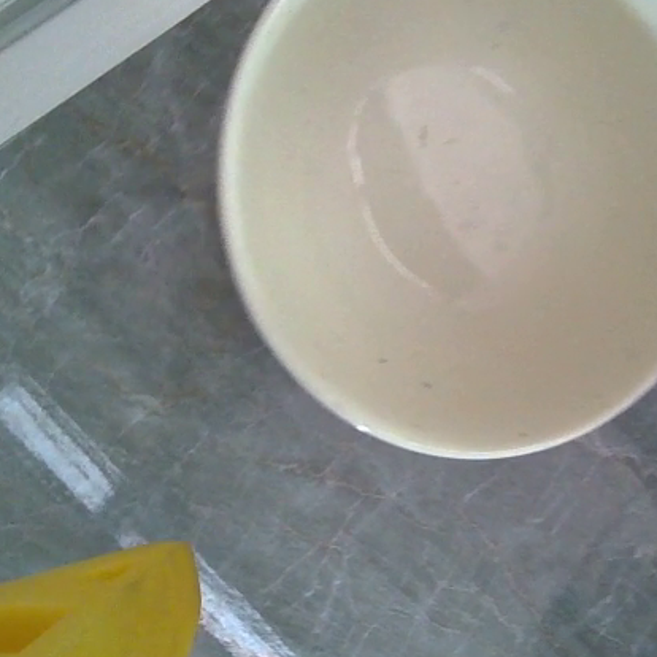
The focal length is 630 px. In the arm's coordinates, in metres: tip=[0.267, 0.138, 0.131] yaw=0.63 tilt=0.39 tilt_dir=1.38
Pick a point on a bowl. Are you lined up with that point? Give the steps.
Bowl: at (483, 151)
Going straight down, the gripper lands at: (365, 452)
Gap right in the picture ~ 0.044 m
Gap up in the picture ~ 0.071 m
Picture right, in the arm's axes = (cos(yaw), sin(yaw)) = (cos(0.63), sin(0.63)) = (0.808, 0.589)
Picture up, in the arm's axes = (-sin(yaw), cos(yaw)) = (-0.589, 0.808)
Move = gap right * picture right + gap up * picture up = 0.044 * (0.808, 0.589) + 0.071 * (-0.589, 0.808) = (-0.006, 0.083) m
Goal = tip + move = (0.267, 0.138) + (-0.006, 0.083) = (0.261, 0.221) m
Length of the move = sqrt((-0.006)**2 + 0.083**2) = 0.083 m
Lined up (within 0.02 m)? 0.083 >= 0.02, so no
